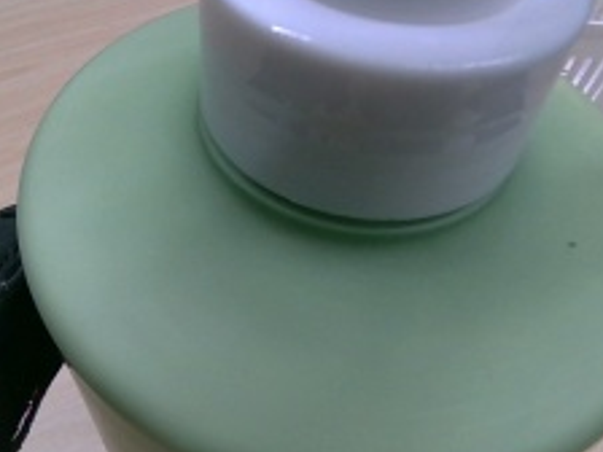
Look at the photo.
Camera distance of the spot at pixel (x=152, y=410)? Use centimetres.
5.1
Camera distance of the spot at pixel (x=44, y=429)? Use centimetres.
22.3
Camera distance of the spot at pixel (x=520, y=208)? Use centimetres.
6.4
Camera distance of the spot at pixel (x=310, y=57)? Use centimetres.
4.4
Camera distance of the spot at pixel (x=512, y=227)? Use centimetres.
6.3
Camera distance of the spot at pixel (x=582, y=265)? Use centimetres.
6.2
